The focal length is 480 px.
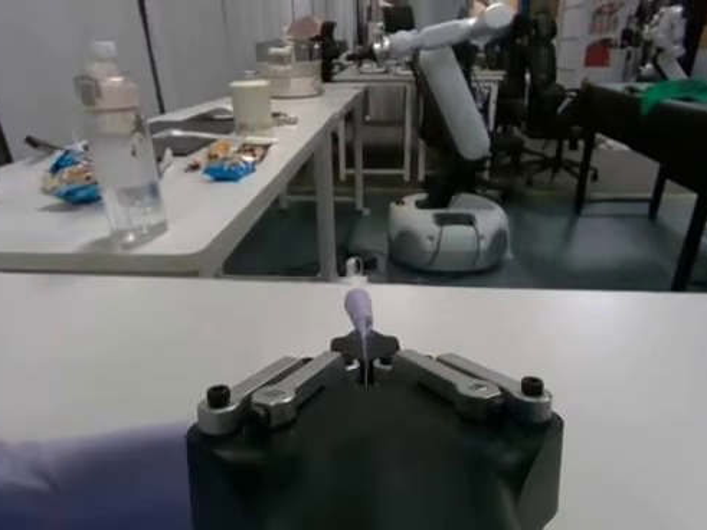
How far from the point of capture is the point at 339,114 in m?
1.68

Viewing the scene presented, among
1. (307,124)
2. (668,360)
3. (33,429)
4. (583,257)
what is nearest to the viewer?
(33,429)

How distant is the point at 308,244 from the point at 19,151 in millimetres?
1290

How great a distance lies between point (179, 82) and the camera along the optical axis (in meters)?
3.09

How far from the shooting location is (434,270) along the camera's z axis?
2.13 metres

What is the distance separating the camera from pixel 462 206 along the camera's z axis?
225.7cm

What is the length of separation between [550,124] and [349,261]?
204.6cm

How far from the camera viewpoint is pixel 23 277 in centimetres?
52.4

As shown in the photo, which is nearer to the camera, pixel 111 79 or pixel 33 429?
pixel 33 429

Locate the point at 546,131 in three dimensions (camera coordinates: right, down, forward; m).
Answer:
(1.375, -0.947, 3.327)

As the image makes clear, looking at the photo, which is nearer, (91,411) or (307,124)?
(91,411)

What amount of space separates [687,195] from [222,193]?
11.225 ft

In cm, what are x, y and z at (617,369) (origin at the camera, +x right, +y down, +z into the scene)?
(20.0, 7.9, 35.0)

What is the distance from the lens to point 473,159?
2.06m

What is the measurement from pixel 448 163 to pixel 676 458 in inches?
79.75

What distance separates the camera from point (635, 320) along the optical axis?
16.06 inches

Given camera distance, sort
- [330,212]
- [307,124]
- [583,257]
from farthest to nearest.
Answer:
[583,257] → [330,212] → [307,124]

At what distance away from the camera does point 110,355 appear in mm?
391

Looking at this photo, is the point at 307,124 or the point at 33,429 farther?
the point at 307,124

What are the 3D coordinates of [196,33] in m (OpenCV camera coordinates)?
(-1.054, -1.558, 3.273)

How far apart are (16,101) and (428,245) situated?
1736 millimetres

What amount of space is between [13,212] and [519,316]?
731 millimetres

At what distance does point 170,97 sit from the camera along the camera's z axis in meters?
2.97
